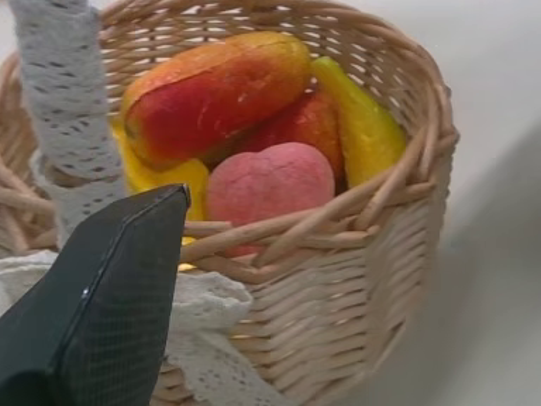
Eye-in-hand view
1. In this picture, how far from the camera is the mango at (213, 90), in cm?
It's roughly 24.7 cm from the lens.
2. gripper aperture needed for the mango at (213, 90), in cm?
Probably around 4.3 cm.
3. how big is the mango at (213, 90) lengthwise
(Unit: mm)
My estimate is 97 mm.
